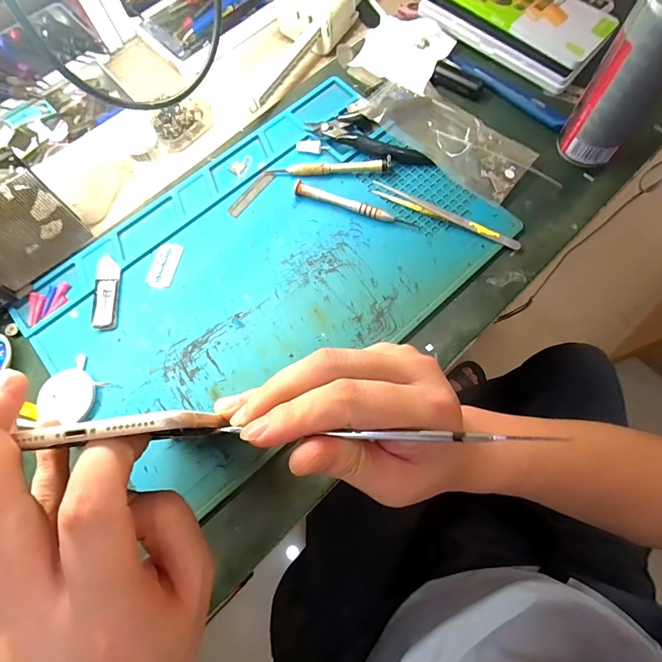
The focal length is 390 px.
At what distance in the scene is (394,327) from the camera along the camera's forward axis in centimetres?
31.5

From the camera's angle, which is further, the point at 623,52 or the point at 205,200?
the point at 205,200

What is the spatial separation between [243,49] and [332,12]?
0.109 meters

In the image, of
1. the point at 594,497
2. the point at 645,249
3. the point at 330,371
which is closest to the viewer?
the point at 330,371

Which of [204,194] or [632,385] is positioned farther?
[632,385]

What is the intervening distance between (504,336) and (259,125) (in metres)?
0.789

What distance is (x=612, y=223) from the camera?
3.536 ft

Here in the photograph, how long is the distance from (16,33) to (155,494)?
548 millimetres

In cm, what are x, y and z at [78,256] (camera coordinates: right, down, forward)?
(-22.4, -6.6, 34.7)

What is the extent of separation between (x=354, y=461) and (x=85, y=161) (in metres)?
0.382

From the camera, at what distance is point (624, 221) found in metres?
1.036

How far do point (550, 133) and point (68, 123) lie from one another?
0.476 meters

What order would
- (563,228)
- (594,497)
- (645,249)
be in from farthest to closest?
(645,249) > (563,228) > (594,497)

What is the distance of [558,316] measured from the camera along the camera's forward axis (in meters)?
1.426

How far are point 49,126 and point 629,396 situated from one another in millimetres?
1334

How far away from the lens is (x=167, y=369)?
0.313m

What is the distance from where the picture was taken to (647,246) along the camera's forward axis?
991 millimetres

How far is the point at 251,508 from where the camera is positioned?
0.279 m

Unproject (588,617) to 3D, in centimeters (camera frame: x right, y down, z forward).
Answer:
(21.2, 23.6, 32.2)

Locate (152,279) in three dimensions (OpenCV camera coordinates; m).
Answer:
(-0.154, -0.044, 0.338)

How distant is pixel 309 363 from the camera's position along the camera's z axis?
0.174 metres

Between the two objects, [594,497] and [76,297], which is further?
[76,297]

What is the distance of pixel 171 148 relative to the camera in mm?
390
